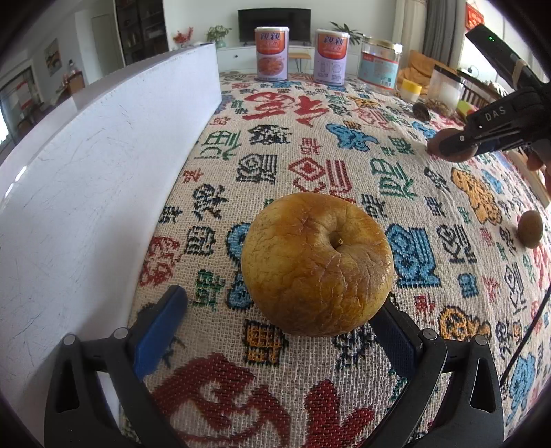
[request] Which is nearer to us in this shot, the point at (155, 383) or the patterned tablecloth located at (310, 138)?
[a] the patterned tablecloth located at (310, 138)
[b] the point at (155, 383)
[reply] [b]
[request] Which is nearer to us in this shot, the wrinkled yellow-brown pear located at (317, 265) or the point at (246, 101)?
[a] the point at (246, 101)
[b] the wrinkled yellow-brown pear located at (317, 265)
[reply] [b]
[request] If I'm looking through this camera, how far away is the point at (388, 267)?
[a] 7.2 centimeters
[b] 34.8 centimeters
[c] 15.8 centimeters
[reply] [a]
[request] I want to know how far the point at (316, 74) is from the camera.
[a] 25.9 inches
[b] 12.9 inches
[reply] [b]
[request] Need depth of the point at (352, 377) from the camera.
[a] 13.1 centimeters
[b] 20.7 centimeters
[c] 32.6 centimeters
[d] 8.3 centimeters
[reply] [d]
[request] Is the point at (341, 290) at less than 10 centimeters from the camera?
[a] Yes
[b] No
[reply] [a]
